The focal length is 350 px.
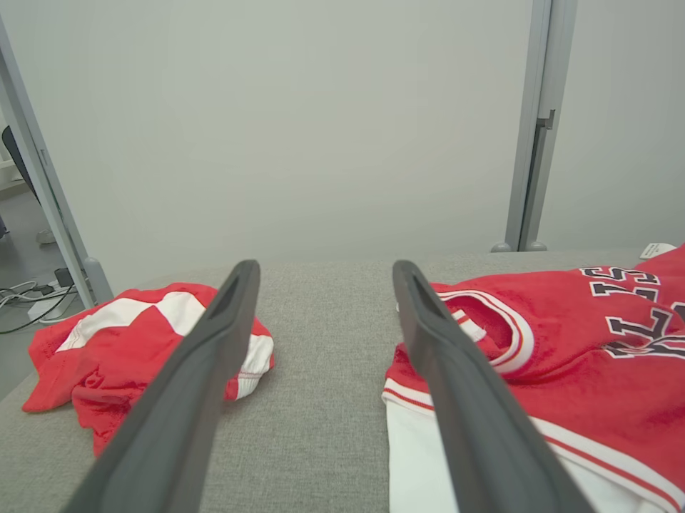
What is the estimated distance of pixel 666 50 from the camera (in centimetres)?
55.3

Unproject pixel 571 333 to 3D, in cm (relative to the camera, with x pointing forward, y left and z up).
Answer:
(24.6, -16.0, -5.4)

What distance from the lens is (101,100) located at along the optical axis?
2.184 feet

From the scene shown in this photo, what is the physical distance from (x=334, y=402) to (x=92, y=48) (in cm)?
77.4

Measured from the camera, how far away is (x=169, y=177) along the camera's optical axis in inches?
28.70

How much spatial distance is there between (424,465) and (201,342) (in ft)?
0.584

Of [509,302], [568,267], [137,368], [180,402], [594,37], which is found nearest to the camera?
[180,402]

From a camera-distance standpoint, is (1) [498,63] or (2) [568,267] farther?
(1) [498,63]

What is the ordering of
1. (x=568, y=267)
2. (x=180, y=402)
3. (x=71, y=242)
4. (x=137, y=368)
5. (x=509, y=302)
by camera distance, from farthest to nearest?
(x=71, y=242), (x=568, y=267), (x=509, y=302), (x=137, y=368), (x=180, y=402)

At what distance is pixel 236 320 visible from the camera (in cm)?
8.1

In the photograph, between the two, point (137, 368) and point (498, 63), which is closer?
point (137, 368)

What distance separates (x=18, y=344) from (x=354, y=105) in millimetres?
1147

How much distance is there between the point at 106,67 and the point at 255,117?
0.980ft

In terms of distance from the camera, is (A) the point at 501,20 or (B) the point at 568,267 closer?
(B) the point at 568,267

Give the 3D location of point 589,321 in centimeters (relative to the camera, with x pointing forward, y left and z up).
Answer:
(25.0, -17.5, -4.7)

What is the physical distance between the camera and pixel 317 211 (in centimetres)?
73.8

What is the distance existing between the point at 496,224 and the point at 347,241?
1.008ft

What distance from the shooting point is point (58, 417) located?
0.864 ft

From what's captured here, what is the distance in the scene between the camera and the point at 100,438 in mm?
218

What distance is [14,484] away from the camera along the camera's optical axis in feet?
0.704

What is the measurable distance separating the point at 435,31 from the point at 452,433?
0.665 m

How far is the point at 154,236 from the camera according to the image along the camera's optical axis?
79.9 cm

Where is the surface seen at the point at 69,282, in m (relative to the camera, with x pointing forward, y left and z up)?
(1.190, 0.952, -0.092)
